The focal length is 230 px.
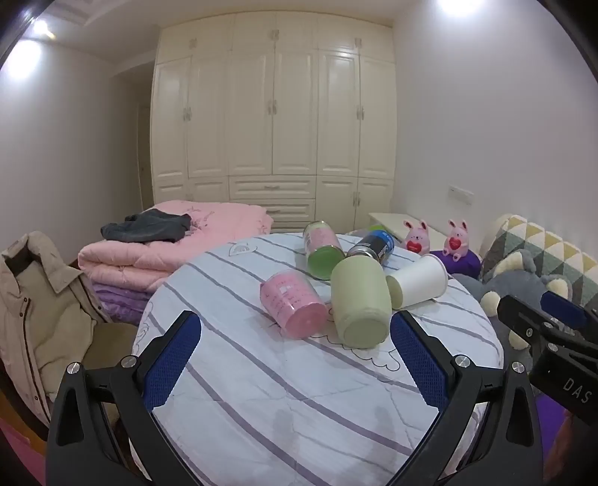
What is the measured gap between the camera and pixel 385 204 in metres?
2.144

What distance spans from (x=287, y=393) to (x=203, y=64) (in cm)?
239.3

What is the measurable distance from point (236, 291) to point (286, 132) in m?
1.846

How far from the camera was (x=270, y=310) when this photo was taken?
10.56 inches

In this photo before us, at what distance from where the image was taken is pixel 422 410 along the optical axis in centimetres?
14.9

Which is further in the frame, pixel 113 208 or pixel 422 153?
pixel 113 208

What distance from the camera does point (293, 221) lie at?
2.138m

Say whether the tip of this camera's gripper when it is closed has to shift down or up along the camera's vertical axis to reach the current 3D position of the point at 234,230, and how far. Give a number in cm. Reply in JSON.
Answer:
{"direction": "up", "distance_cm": 11.3}

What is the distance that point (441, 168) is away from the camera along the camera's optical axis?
52.20 inches

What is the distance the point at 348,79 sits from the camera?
1.672 m

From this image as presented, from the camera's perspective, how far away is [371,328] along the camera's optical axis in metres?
0.223

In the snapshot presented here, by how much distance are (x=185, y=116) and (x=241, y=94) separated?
0.553 meters

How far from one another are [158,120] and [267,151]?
1145 mm

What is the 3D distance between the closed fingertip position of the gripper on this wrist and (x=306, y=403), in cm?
11.6

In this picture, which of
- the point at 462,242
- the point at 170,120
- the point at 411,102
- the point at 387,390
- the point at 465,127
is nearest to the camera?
the point at 387,390

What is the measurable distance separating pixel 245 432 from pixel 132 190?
3790 mm

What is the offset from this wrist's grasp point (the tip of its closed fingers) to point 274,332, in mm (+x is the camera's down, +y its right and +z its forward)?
(70, -24, 133)

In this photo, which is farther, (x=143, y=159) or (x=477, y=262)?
(x=143, y=159)

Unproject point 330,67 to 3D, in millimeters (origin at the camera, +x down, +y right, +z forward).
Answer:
(-1621, 335, 1621)

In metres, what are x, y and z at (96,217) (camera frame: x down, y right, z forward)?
(-0.348, -2.422, 2.036)

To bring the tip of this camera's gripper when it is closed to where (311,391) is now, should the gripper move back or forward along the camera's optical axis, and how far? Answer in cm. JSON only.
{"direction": "forward", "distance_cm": 5.5}

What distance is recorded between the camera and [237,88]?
1653 millimetres

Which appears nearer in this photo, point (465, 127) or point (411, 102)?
point (465, 127)

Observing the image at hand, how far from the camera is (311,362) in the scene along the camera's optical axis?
0.222m

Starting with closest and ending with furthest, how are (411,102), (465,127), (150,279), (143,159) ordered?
(150,279) → (465,127) → (411,102) → (143,159)

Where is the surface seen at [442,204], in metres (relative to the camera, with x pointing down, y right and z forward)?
(-0.292, 1.045, 1.361)

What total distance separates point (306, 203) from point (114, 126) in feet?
9.280
